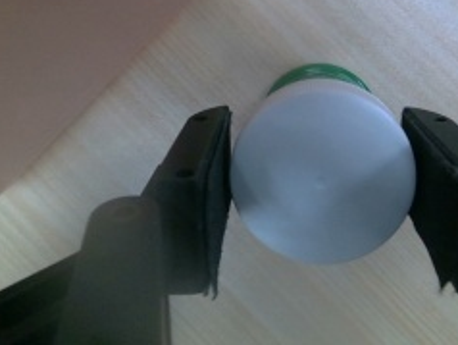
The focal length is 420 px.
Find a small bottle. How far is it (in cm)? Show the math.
Position in the image: (322, 160)
Opposite edges: (256, 235), (385, 106)
Size in the image = sqrt((385 - 256)^2 + (235 - 106)^2) = 182 px
Actual size ≈ 3.8 cm
Depth = focal length * actual size / size in the image = 420 * 3.8 / 182 = 8.8 cm
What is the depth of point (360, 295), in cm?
15.4
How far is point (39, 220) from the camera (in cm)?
16.1
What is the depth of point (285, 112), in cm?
8.3
